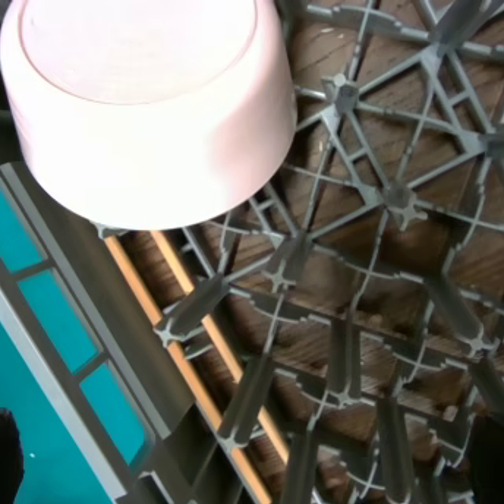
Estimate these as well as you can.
Seen from the wrist camera, the upturned white bowl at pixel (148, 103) is offset from the fingertips by three centimetres left.
The approach depth from the fingertips to the upturned white bowl is about eight centimetres.
